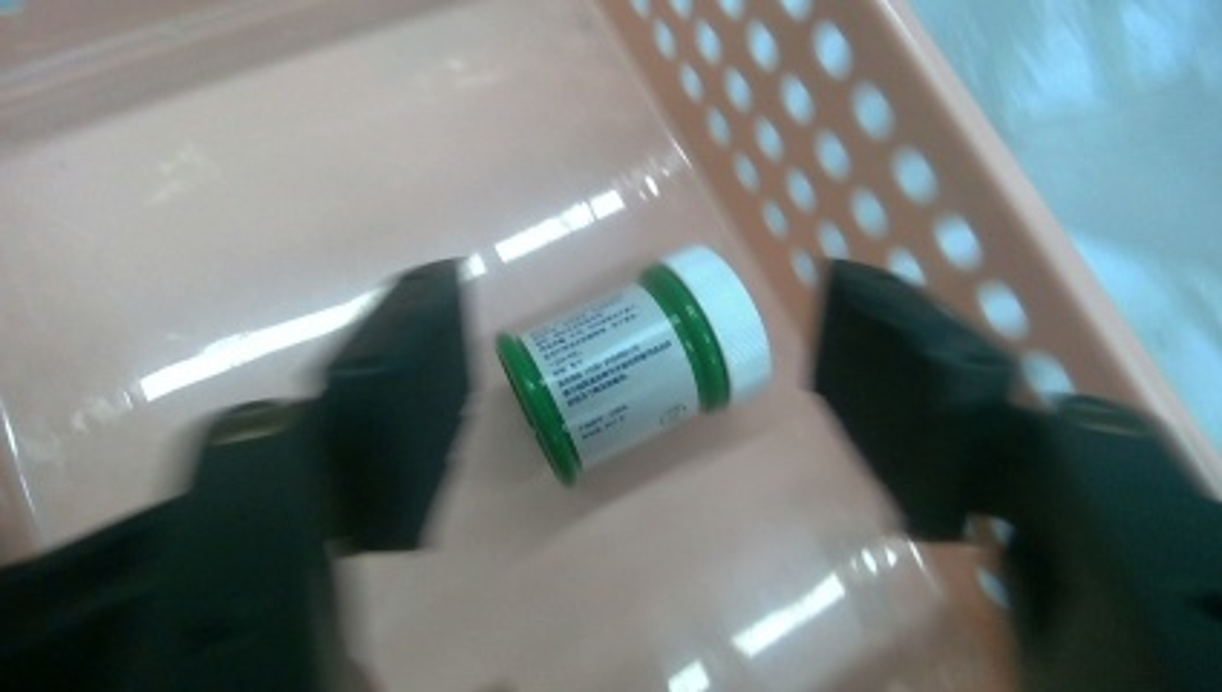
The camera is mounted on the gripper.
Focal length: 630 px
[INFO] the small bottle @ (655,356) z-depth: 144 mm.
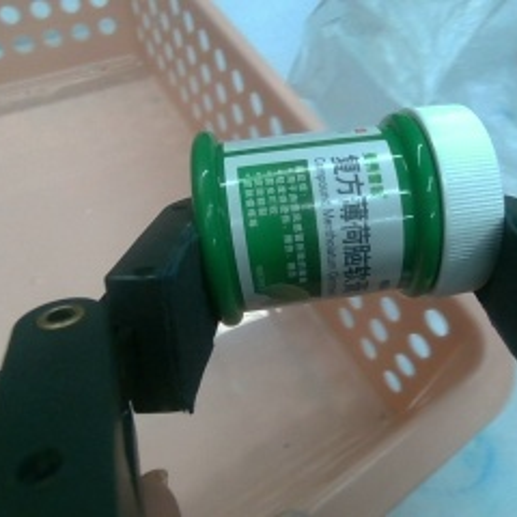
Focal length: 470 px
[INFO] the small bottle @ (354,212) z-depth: 85 mm.
